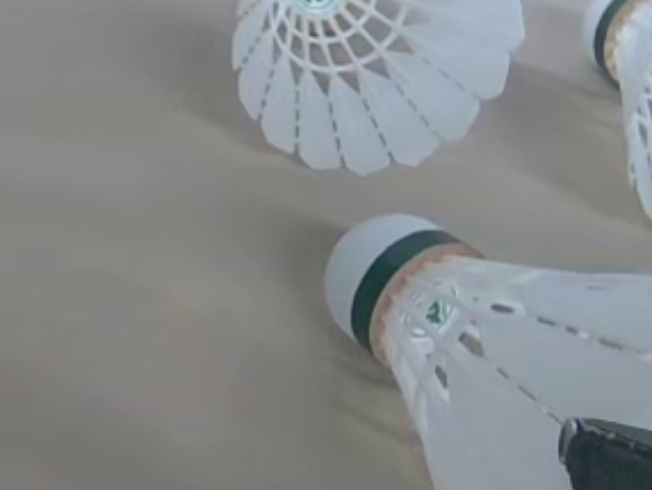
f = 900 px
Q1. Would pixel (135,411) be more than 20cm from the camera in this shot? (yes/no)
A1. No

Q2. What depth would a depth sensor at the camera report for pixel (605,76)? Report lengths in centimeters.
A2. Roughly 25.8cm

Q3. At what distance from the camera does pixel (133,80) appear? Report lengths in centimeters.
A3. Roughly 23.6cm

Q4. What's the distance to pixel (536,233) from the camera position? Report lengths in centimeters.
A4. Roughly 21.4cm

